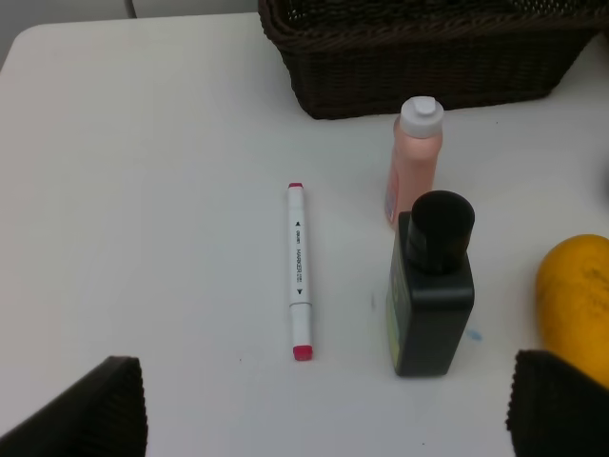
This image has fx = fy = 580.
Prompt: How far is the spot at x=236, y=90 beyond the spot at x=335, y=275 as seen from the camera, in centimetres? Digits only.
Response: 12.9

Prompt: How far into the scene is the spot at x=234, y=346, counting from the camera, in centimetres? Digits only.
Response: 39.7

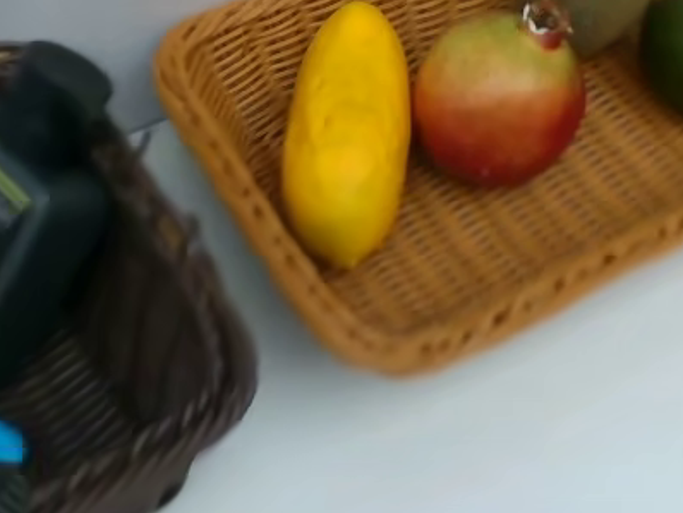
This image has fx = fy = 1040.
Prompt: How far into the scene is the spot at x=33, y=234, counting from the camera, in centimetres? Digits only.
Response: 35.0

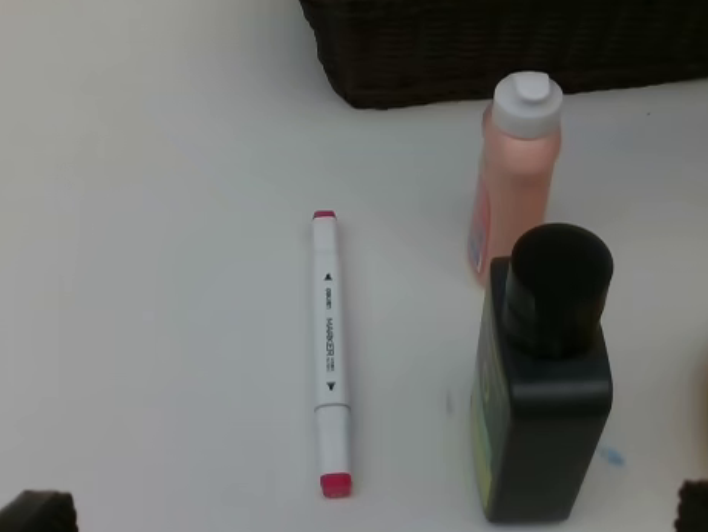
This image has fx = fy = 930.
Prompt: How far into the scene is the spot at x=676, y=161, counting from the camera, in centimetres? Digits only.
Response: 50.7

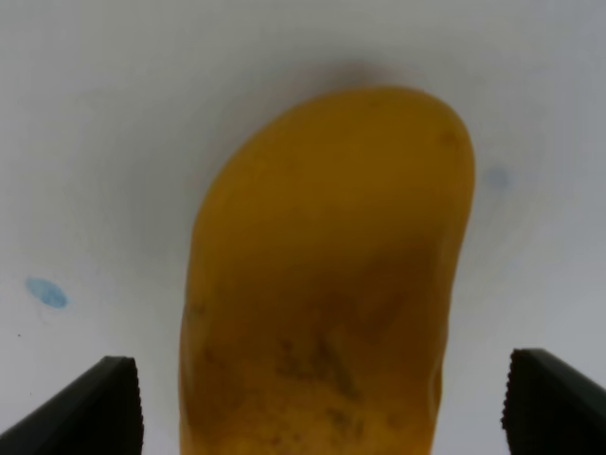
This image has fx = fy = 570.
Prompt: How far into the scene is the spot at x=129, y=350, counting from the camera, in centimetres? Digits only.
Response: 16.2

